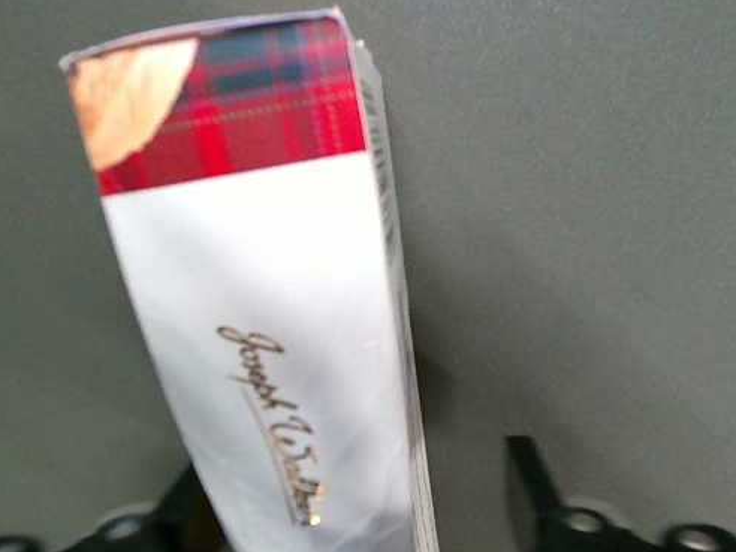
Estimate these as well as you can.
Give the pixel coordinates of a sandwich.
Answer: Not visible
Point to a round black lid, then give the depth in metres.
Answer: Can't see any round black lid
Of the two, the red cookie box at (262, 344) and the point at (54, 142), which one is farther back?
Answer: point at (54, 142)
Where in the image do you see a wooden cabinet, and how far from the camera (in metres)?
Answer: Wooden cabinet not found
